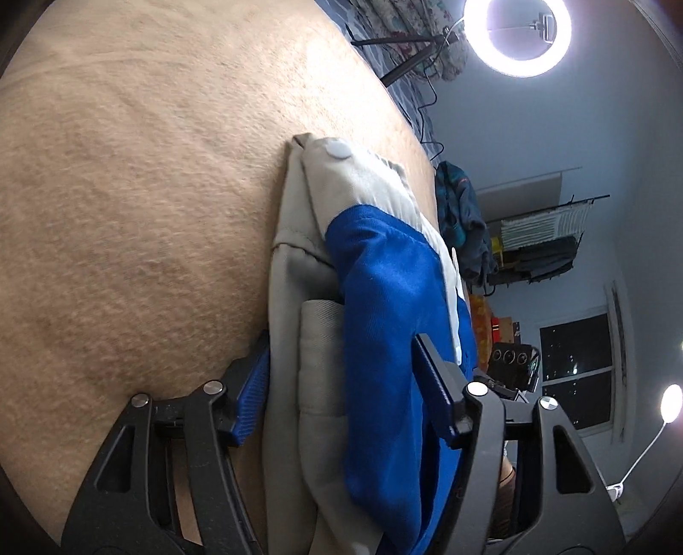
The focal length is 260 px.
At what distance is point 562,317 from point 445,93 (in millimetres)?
3111

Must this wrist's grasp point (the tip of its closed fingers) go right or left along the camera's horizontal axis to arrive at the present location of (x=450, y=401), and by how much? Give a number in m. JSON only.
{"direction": "right", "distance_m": 0.034}

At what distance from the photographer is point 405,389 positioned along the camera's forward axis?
3.70 inches

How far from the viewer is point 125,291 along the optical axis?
61mm

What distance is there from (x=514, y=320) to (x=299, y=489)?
11.988 feet

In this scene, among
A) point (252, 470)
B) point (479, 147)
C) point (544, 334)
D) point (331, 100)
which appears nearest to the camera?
point (252, 470)

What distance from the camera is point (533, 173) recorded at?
69.40 inches

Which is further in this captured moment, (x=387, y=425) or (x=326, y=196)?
(x=326, y=196)

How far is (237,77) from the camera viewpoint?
0.111m

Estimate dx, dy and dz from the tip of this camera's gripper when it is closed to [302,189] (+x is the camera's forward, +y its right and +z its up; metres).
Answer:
(0.002, -0.020, 0.078)

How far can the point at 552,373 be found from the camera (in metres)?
2.564

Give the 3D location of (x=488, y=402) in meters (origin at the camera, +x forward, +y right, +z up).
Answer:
(0.066, 0.045, -0.040)

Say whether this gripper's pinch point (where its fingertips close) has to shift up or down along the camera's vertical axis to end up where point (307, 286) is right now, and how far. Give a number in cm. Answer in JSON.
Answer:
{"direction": "up", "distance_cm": 2.8}

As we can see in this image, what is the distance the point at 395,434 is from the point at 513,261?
2.811 meters

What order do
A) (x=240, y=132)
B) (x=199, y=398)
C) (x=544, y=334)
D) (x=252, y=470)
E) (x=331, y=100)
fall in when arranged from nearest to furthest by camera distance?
(x=199, y=398) < (x=252, y=470) < (x=240, y=132) < (x=331, y=100) < (x=544, y=334)

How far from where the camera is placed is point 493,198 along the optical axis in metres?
2.141

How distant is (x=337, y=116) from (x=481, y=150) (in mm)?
1977

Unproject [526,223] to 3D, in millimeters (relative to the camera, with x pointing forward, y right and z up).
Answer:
(1814, 1552, 411)

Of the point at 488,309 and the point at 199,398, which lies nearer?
the point at 199,398

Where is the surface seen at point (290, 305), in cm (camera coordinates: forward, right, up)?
(11.4, -2.2, -1.4)

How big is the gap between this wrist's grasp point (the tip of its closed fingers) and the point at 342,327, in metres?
0.026

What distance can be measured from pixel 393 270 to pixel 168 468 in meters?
0.117

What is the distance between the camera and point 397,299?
0.348 feet

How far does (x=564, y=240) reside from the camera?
1.886 m

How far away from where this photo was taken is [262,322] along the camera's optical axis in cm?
11.1

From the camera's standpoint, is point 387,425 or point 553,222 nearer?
point 387,425

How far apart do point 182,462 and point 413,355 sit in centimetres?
10.5
